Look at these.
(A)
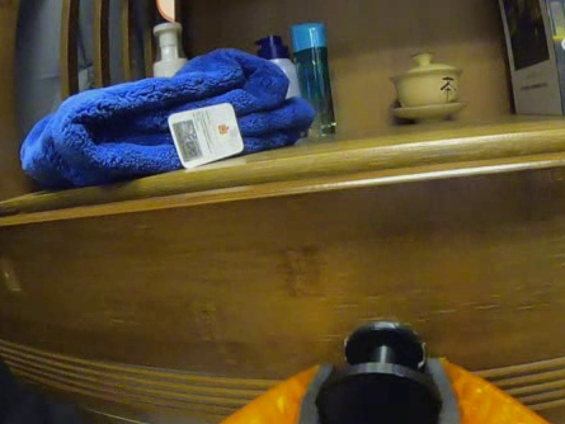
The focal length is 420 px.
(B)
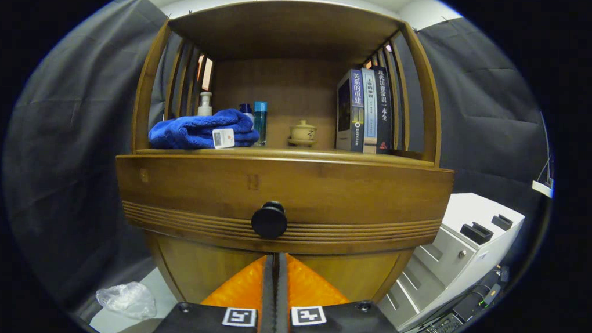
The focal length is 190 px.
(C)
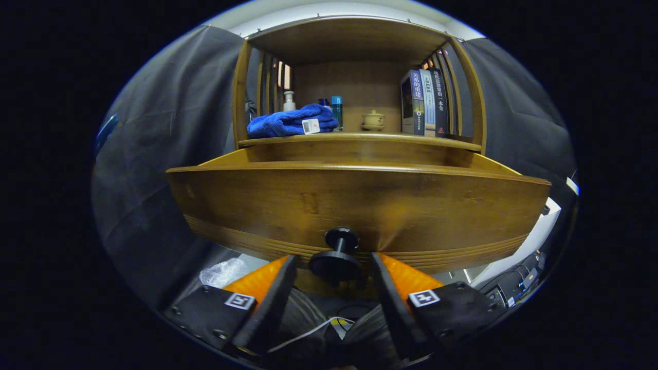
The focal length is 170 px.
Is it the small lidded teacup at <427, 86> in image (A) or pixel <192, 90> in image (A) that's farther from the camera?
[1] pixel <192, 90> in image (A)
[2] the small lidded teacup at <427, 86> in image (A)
[2]
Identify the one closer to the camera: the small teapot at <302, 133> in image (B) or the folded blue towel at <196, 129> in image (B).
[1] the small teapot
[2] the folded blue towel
[2]
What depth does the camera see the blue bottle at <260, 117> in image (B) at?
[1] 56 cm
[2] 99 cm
[1]
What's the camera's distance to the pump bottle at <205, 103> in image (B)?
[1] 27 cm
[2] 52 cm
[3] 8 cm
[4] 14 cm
[2]
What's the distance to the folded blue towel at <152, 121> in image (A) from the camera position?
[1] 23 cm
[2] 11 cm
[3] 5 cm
[1]
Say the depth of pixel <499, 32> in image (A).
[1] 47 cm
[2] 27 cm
[1]
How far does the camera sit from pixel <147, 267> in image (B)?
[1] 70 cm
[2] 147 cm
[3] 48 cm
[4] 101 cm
[1]
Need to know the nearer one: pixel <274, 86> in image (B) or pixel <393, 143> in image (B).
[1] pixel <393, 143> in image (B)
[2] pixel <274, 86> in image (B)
[1]
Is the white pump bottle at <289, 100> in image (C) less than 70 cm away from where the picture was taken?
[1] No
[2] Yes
[2]
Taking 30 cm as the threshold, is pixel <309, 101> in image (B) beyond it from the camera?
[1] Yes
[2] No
[1]
